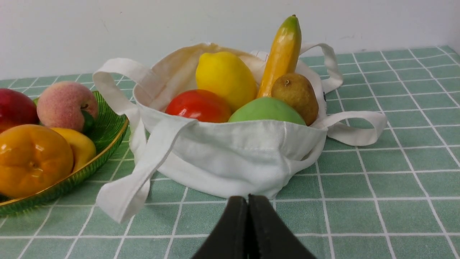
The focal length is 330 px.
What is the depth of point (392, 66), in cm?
53.7
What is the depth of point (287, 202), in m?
0.32
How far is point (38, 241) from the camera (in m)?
0.30
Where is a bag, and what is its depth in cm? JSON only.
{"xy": [237, 158], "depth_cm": 28.4}
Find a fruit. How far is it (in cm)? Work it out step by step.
Location: (36, 150)
Edge pixels: (36, 125), (36, 192)
Apparent size = 192 - 125 = 67 px
Real size ~ 6.8 cm
Distance from the camera = focal length * real size / apparent size = 330 * 6.8 / 67 = 33.5 cm
